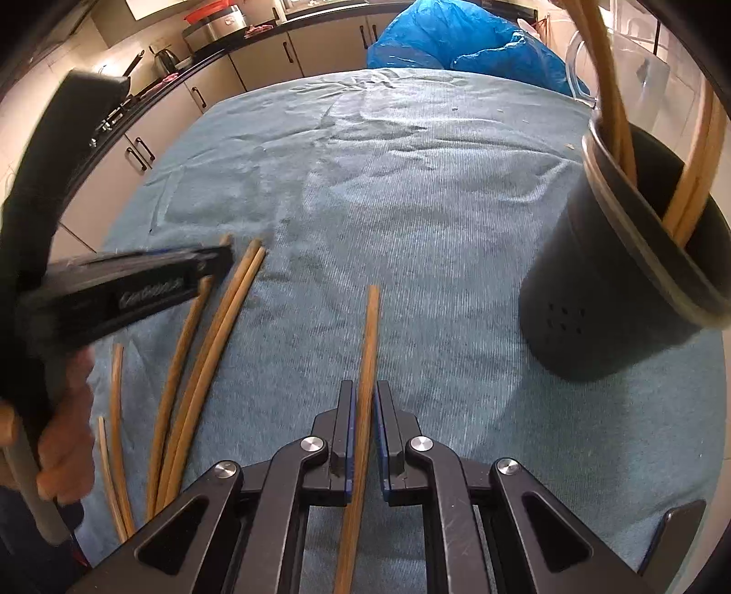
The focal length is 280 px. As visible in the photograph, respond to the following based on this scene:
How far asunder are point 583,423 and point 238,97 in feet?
1.982

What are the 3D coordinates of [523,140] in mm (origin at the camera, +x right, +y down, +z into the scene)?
(148, -160, 184)

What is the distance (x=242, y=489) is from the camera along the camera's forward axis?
62 millimetres

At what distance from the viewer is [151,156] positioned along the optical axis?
722 mm

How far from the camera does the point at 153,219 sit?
0.232 metres

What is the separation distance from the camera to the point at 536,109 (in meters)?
0.207

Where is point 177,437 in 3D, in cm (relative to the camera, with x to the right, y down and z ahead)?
(-11.1, 7.3, 13.2)

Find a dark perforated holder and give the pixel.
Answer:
(616, 273)

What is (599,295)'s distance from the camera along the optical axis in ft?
0.209

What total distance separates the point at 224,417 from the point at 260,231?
127 millimetres

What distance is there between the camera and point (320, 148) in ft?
0.702

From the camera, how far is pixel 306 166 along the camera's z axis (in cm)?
20.7

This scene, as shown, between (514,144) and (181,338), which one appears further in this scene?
(514,144)

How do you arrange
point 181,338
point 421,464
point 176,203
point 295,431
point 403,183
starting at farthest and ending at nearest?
point 176,203
point 403,183
point 181,338
point 295,431
point 421,464

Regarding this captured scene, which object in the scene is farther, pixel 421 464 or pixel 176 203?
pixel 176 203

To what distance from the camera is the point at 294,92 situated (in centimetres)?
29.3

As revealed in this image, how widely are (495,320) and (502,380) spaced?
3.2 cm

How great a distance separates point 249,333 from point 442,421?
11.5cm
